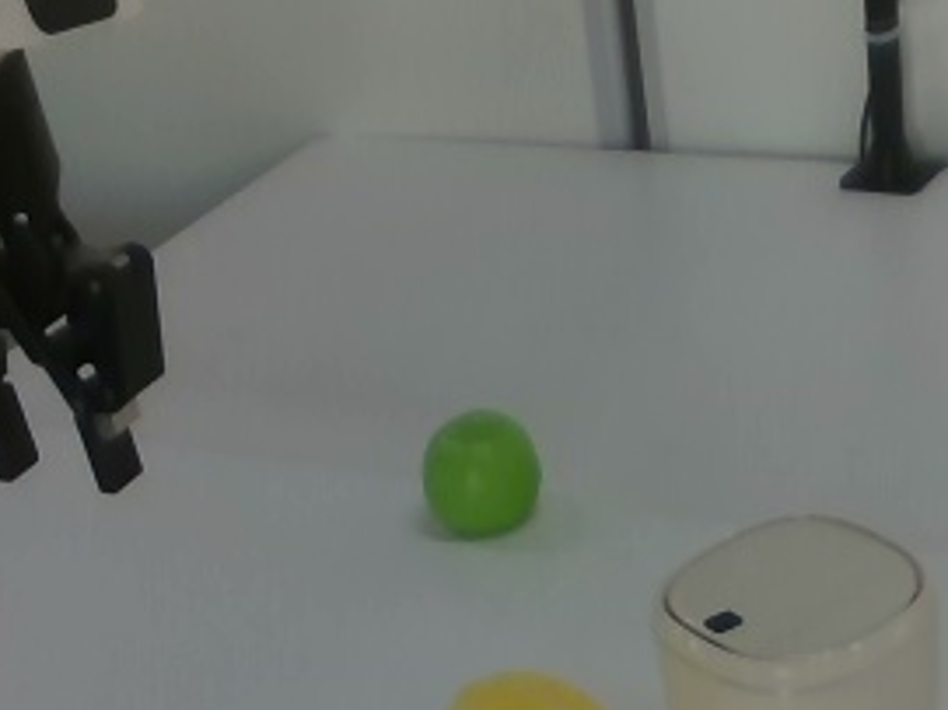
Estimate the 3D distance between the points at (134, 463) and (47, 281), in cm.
8.7
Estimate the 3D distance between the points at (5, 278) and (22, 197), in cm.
3.6
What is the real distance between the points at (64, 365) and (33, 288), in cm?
3.2
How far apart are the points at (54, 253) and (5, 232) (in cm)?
2.0
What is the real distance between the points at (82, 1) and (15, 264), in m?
0.10
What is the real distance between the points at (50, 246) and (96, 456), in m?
0.09
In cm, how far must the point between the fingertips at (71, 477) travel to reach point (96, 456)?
3.6
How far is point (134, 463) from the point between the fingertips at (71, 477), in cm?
3.8
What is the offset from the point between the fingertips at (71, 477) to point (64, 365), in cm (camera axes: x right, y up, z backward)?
1.1, 4.0, 5.6
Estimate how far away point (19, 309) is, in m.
0.81
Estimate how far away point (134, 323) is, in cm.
81.5
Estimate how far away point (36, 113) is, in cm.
79.7
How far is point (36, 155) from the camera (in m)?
0.80
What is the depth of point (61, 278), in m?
0.81
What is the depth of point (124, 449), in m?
0.85
